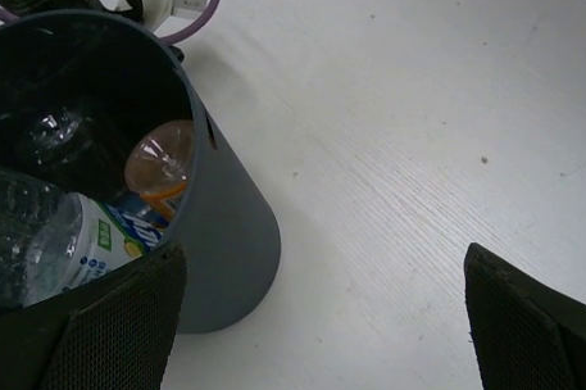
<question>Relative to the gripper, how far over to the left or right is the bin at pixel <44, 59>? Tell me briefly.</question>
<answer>Around 7.6 in left.</answer>
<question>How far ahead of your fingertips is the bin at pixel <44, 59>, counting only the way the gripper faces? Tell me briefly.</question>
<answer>7.7 in ahead.</answer>
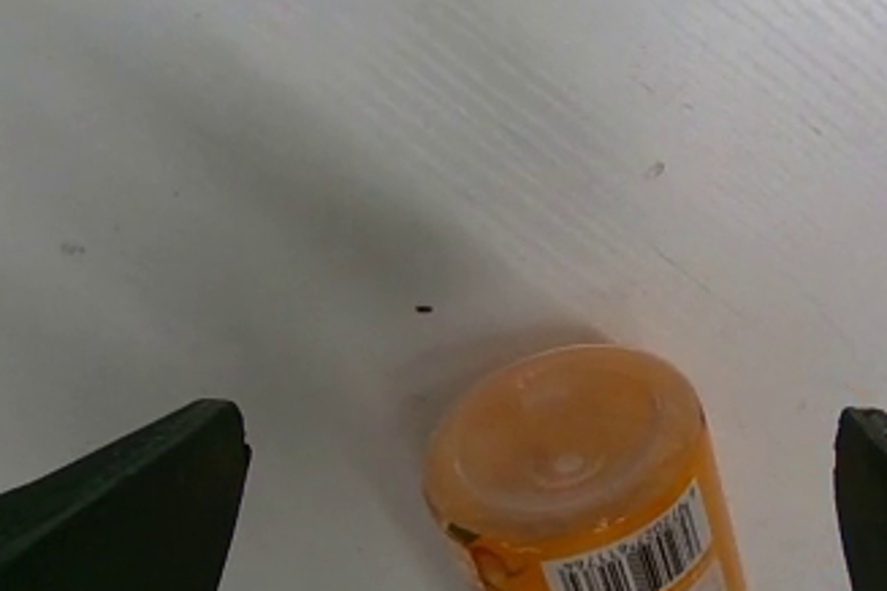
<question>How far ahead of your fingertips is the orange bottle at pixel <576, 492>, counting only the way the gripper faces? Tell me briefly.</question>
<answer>1.0 in ahead.</answer>
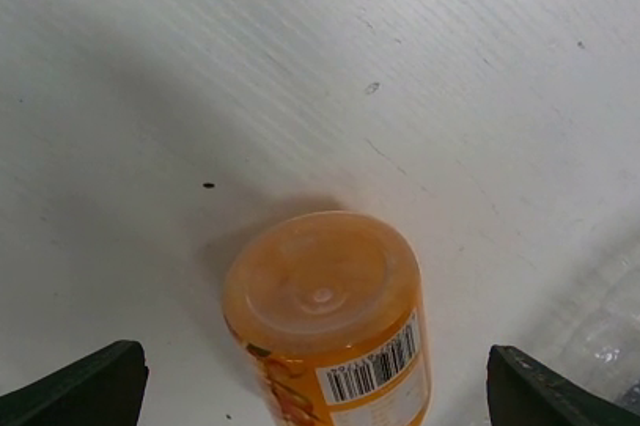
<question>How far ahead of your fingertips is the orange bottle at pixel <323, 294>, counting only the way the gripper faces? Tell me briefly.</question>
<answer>1.4 in ahead.</answer>
